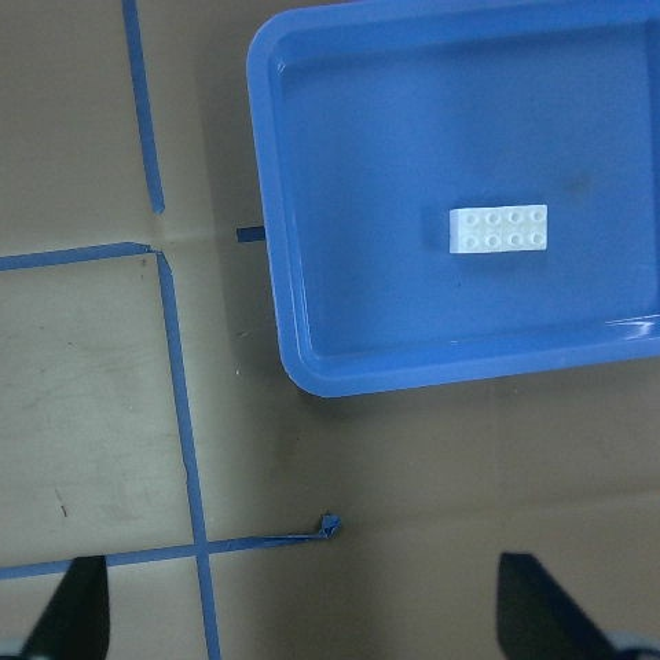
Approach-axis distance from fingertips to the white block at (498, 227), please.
Still 12.2 in.

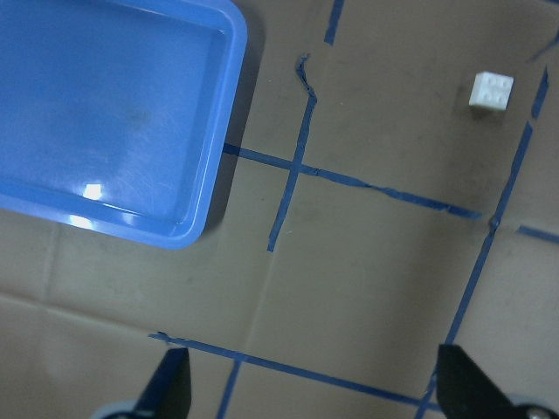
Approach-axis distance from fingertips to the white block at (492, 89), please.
Still 10.9 in.

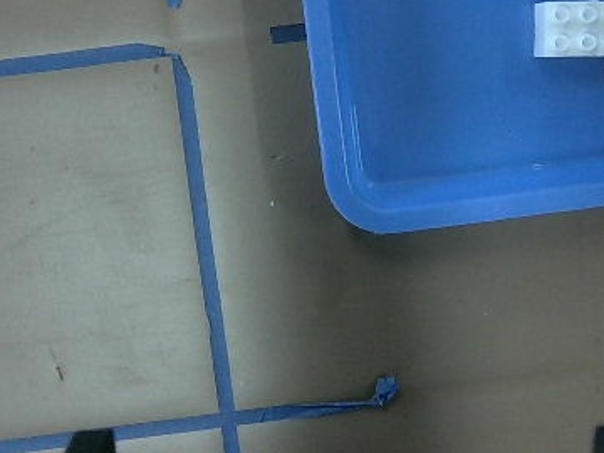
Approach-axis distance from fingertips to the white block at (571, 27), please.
Still 12.1 in.

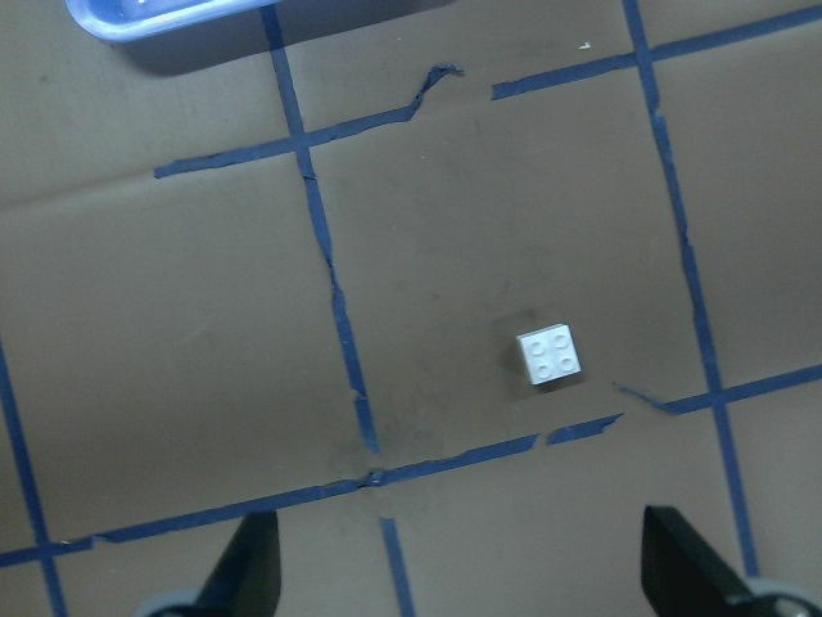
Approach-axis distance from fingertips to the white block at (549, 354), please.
Still 9.1 in.

